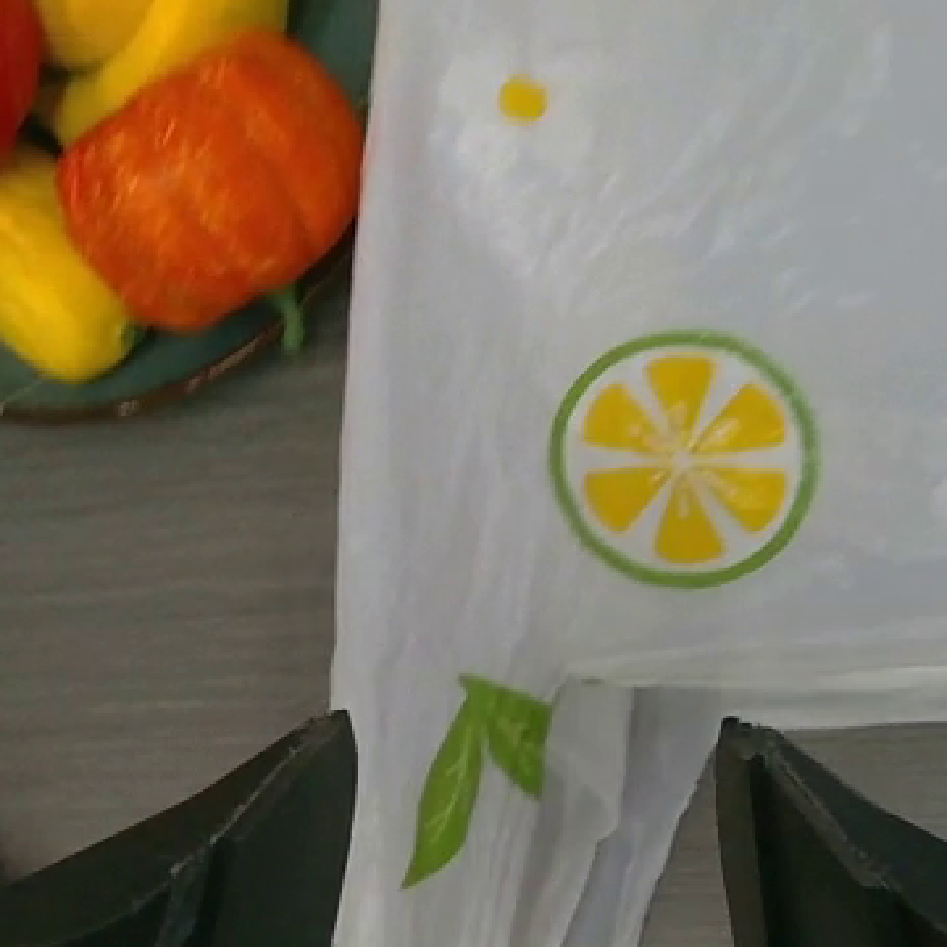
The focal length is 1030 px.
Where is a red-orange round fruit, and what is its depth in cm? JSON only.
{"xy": [203, 198], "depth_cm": 23.6}
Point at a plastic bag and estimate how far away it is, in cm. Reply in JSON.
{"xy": [848, 361], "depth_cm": 24.5}
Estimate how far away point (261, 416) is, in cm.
31.2
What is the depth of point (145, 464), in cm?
31.8
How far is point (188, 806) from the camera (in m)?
0.106
